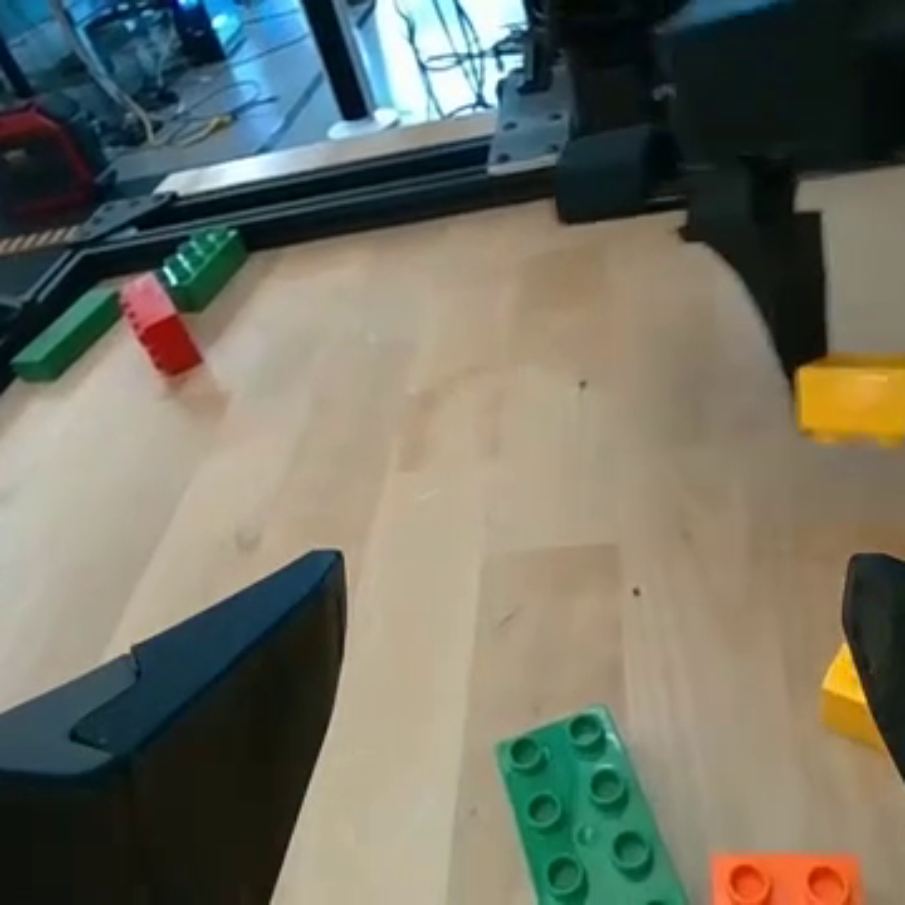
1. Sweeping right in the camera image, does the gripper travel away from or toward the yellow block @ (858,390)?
toward
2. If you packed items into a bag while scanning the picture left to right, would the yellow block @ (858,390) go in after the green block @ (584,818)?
yes
